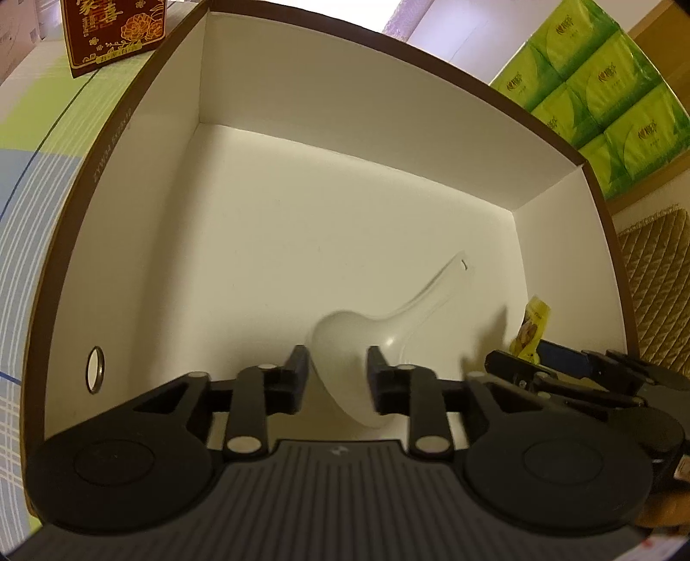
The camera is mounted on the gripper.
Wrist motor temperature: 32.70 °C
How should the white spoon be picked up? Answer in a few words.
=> Gently, by its handle
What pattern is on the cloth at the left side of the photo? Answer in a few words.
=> Checks and stripes
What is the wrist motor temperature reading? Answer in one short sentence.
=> The wrist motor temperature is 32.70 °C.
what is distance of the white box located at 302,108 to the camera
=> 212 mm
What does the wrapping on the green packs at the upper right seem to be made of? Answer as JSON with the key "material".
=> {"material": "plastic"}
